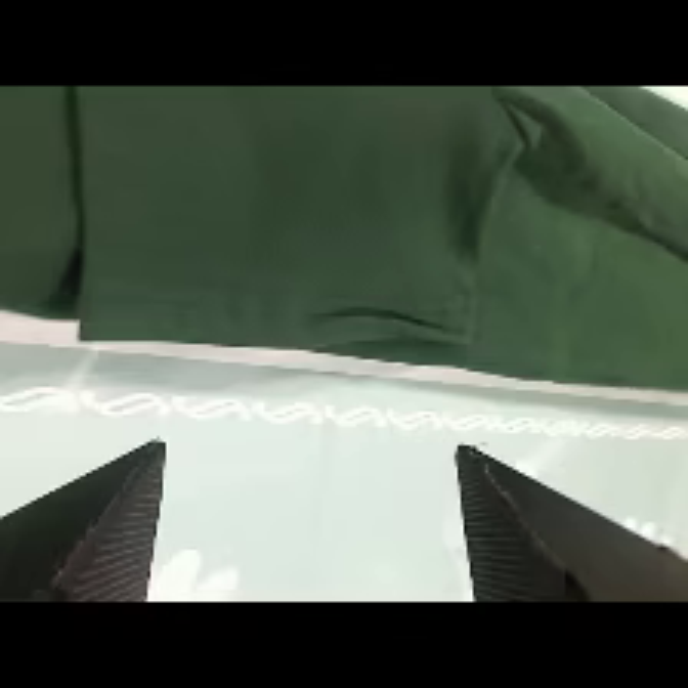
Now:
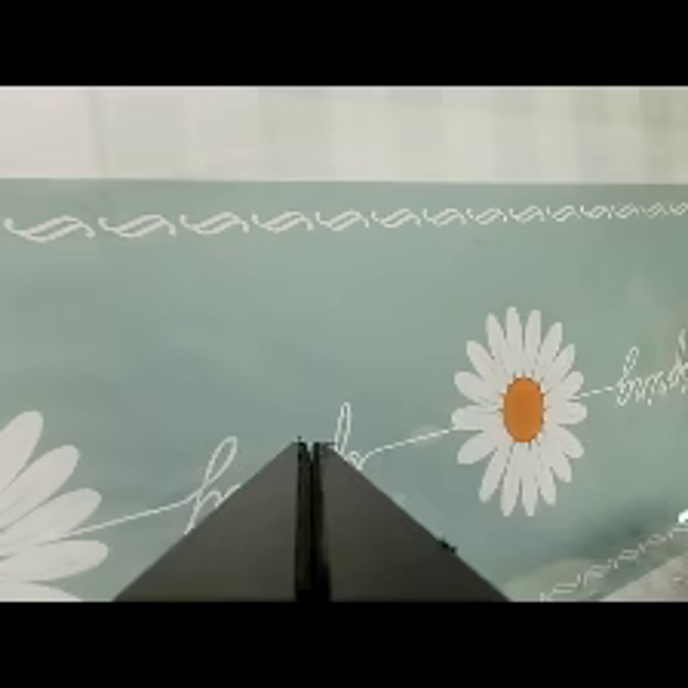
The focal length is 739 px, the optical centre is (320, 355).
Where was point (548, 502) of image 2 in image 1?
out of view
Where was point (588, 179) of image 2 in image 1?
out of view
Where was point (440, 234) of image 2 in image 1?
[589, 446]
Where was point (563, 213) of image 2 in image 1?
out of view
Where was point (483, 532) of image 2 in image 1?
out of view
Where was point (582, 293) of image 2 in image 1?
out of view
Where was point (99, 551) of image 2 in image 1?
out of view
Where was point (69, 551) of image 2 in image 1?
out of view
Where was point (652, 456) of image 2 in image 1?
out of view
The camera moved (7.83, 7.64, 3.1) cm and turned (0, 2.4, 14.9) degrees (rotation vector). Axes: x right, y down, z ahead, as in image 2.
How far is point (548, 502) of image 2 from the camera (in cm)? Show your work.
Same point in image 1: out of view, so can't triangulate
Depth by eye ≈ 43.8 cm
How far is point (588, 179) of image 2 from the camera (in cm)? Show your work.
Same point in image 1: out of view, so can't triangulate
Depth by eye ≈ 46.8 cm
